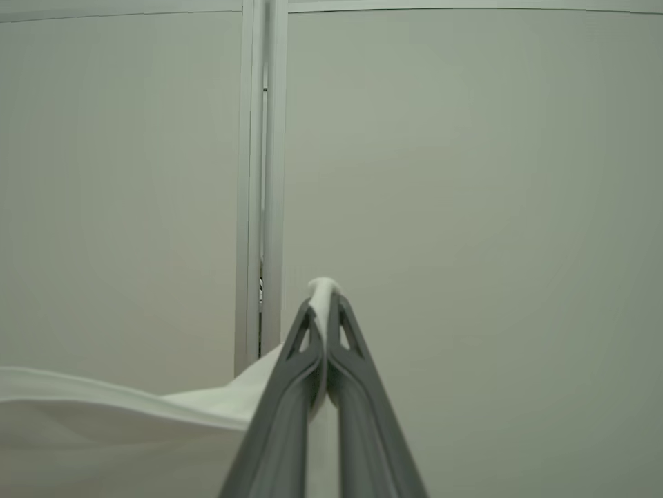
The camera's distance to the grey upright post at pixel (275, 185) comes out to 536mm.
A straight line from the spot at (16, 77) to the grey upright post at pixel (275, 185) would be 504mm long.
Seen from the camera, the spot at (598, 466) lies at a depth of 470mm.
In the real scene, the spot at (598, 466) and the spot at (88, 294) are separated by 834mm, point to point.
The range from the camera to the spot at (378, 130) is 533mm.
Relative to the camera, the spot at (16, 77) sits at a depth of 572mm.
